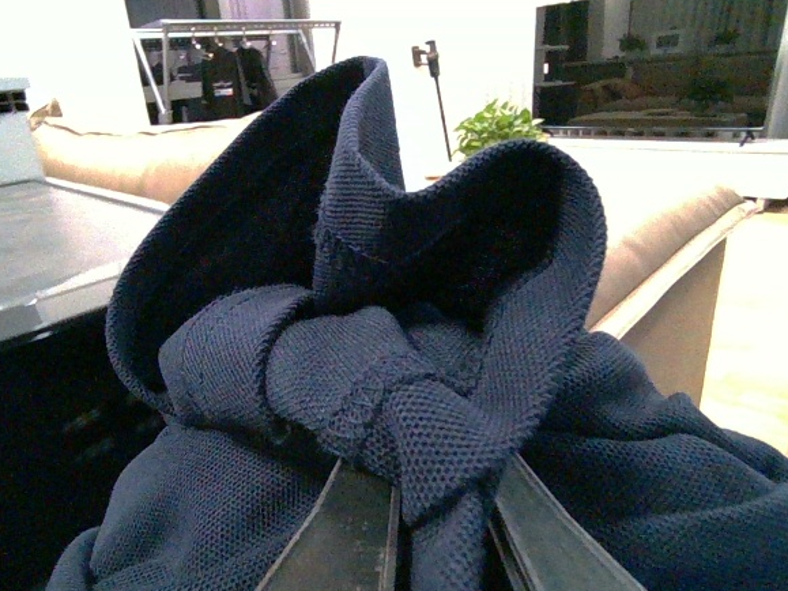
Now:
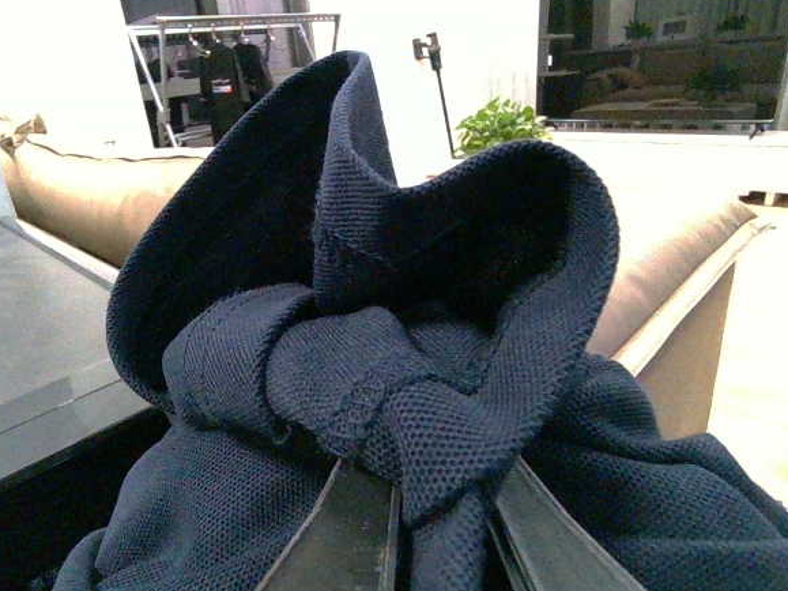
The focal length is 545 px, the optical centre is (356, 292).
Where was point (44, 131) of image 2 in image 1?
[60, 115]
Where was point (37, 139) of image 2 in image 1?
[55, 121]
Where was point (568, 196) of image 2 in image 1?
on the gripper
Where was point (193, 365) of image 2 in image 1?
on the gripper
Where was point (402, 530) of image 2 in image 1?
on the gripper
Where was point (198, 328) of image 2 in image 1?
on the gripper
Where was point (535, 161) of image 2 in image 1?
on the gripper
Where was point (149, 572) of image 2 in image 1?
on the gripper
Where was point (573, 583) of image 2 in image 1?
on the gripper
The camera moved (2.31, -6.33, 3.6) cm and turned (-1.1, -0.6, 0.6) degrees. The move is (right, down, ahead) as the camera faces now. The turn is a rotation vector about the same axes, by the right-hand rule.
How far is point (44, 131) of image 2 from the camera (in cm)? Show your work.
Match in image 1: (60, 115)
Lens distortion: small
Without the rotation = (60, 115) rotated by (1.1, 0.6, -0.6) degrees = (64, 107)
Parallax in y = 107 − 131 = -24 px
Pixels from centre = 107 − 292 = -185 px
Depth = (focal length × move down − pixels from centre × move ahead) / parallax = (545 × (-6.33) − (-185) × 3.6) / (-24) = (-3449.85 − (-666)) / (-24) = -2783.85 / (-24) = 116.0 cm
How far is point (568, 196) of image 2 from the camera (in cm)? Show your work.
Match in image 1: it moves with the camera, so can't triangulate
Estimated depth ≈ 7.3 cm
